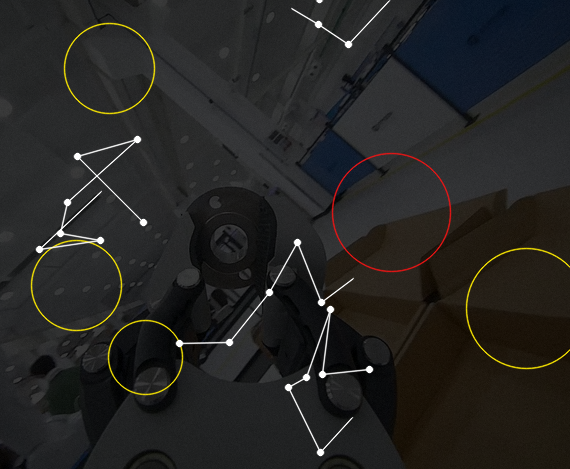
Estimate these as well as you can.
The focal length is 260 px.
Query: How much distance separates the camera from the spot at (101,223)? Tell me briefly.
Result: It's about 4.31 meters away.
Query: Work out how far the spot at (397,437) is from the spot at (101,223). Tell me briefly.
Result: Straight line: 5.26 meters.
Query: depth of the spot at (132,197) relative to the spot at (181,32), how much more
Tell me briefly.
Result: Close to 1.52 meters.
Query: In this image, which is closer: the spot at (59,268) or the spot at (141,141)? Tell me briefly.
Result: That would be the spot at (141,141).
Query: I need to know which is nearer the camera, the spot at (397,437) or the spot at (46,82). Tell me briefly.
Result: The spot at (397,437) is nearer the lens.
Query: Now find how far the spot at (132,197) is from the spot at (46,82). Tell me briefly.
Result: Approximately 2.55 meters.
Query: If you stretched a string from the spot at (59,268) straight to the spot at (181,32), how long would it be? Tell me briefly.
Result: Somewhere around 4.27 meters.
